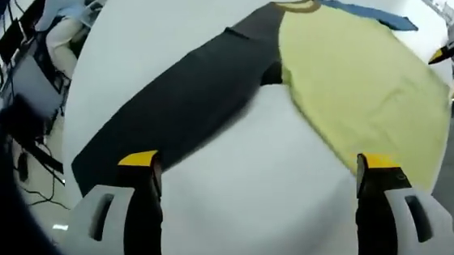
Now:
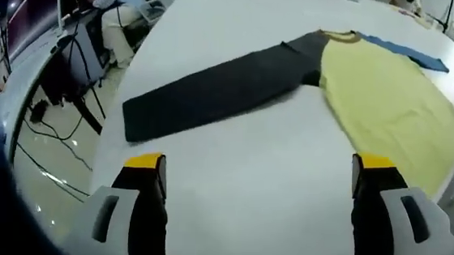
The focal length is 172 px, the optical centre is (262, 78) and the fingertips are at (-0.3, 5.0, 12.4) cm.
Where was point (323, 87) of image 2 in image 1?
[288, 83]
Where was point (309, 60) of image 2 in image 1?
[263, 46]
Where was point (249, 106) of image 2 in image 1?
[208, 131]
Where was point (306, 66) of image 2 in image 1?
[261, 56]
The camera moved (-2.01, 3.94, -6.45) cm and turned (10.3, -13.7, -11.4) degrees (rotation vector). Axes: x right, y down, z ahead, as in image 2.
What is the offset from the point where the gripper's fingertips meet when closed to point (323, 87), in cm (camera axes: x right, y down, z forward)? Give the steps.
Same point in image 1: (288, 83)
Lens distortion: small
With the camera's turn undone = (288, 83) rotated by (-10.3, 13.7, 11.4) degrees = (329, 126)
Shift in y = 126 − 87 = 39 px
Pixels from centre = 126 − 78 = 48 px
Depth = (focal length × move down − pixels from centre × move ahead) / shift = (172 × 3.94 − 48 × (-6.45)) / 39 = (677.68 − (-309.6)) / 39 = 987.28 / 39 = 25.3 cm
Right of the camera ≈ 9.4 cm
Down from the camera ≈ 1.3 cm
Offset = (right, down, depth) − fingertips = (9.4, 1.3, 25.3) − (-0.3, 5.0, 12.4) = (9.7, -3.7, 12.9) cm
Between the fingers? no
